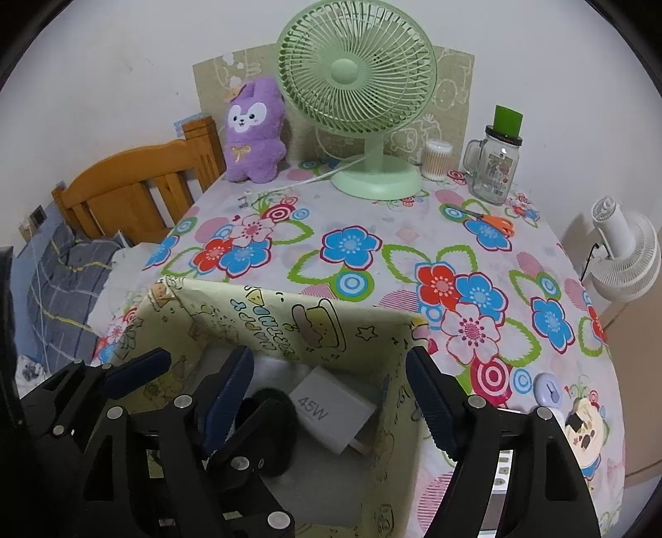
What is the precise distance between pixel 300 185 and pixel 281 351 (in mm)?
346

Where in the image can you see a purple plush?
(255,133)

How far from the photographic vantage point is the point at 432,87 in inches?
8.95

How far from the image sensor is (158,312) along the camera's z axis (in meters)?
0.16

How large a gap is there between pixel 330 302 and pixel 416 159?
48.6cm

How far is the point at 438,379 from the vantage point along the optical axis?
0.277 feet

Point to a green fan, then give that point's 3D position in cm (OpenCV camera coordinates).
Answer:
(358,83), at (3.5, -23.7, 23.2)

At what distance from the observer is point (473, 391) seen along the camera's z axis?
0.19 meters

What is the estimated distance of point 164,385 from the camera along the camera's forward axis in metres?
0.17

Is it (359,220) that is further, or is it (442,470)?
(359,220)

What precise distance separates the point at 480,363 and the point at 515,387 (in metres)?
0.05

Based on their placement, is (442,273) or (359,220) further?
(359,220)

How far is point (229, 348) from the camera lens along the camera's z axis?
0.716 feet

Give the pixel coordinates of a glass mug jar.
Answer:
[495,166]

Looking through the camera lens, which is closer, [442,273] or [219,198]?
[442,273]

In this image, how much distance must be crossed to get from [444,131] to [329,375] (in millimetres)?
528

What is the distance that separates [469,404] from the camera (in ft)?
0.22

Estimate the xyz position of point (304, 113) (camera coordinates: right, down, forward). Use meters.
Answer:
(-0.035, -0.246, 0.309)

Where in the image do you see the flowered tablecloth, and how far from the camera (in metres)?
[372, 232], 0.344 metres

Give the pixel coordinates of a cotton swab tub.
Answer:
[437,159]

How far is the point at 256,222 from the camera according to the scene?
1.229 ft

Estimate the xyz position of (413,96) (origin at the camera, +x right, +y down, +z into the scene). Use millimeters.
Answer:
(105, -231, 240)
